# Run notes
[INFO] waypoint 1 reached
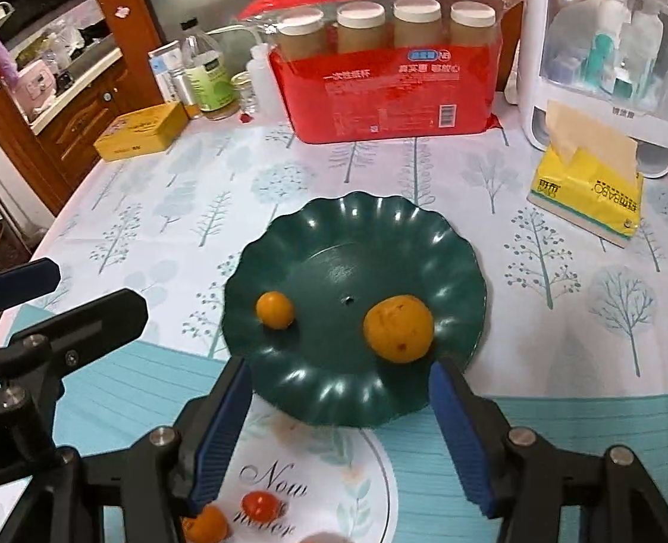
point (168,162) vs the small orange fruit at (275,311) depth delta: 23.0cm
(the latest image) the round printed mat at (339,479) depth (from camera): 25.1cm
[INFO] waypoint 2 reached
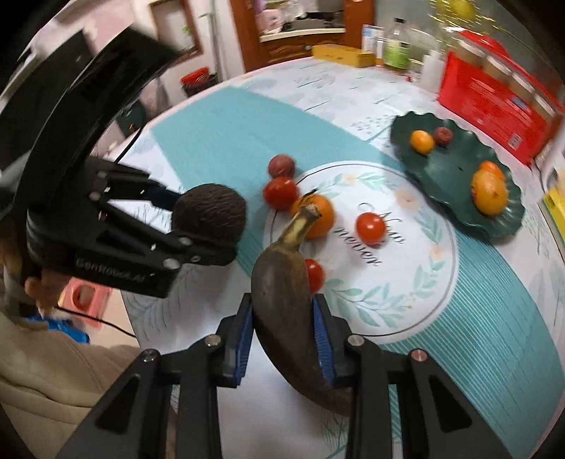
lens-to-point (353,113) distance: 29.7cm
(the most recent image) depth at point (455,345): 13.0cm
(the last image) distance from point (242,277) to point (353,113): 30.7cm
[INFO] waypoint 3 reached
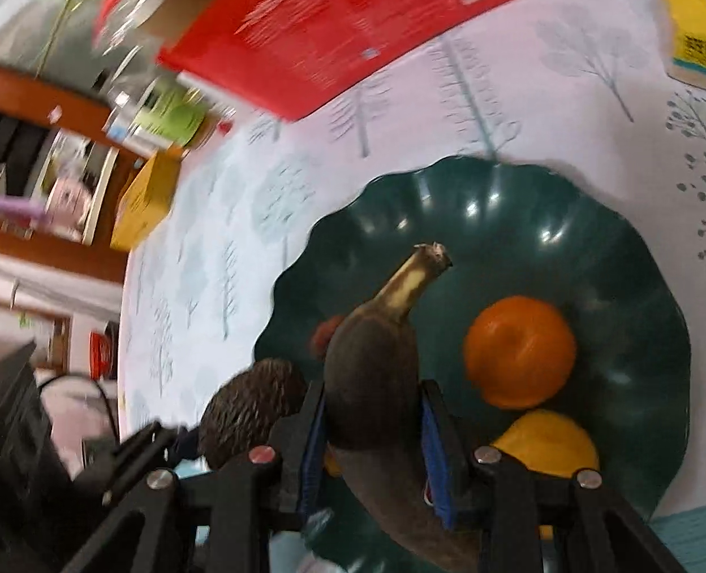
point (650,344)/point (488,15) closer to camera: point (650,344)
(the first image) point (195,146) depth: 55.2cm
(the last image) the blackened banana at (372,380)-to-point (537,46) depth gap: 6.5cm
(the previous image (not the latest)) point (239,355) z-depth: 7.5cm
